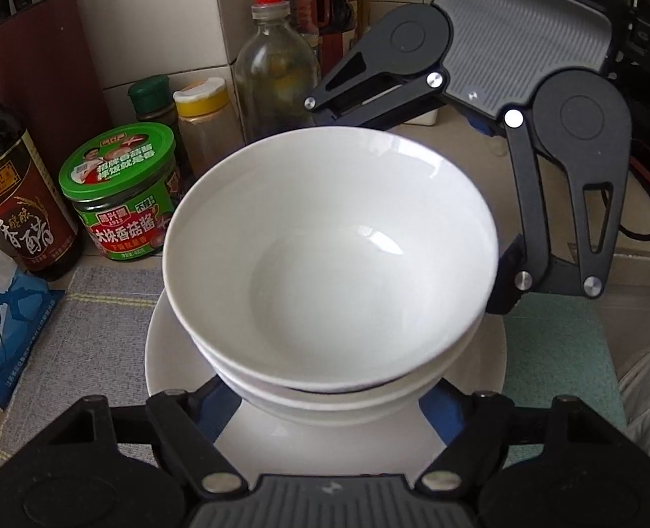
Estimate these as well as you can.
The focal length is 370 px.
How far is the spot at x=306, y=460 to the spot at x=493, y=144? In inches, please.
15.2
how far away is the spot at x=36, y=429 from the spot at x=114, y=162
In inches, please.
8.2
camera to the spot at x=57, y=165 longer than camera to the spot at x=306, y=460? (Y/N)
Y
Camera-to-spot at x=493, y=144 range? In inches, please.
15.3
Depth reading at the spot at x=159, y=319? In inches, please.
7.3
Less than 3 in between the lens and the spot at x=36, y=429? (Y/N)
N
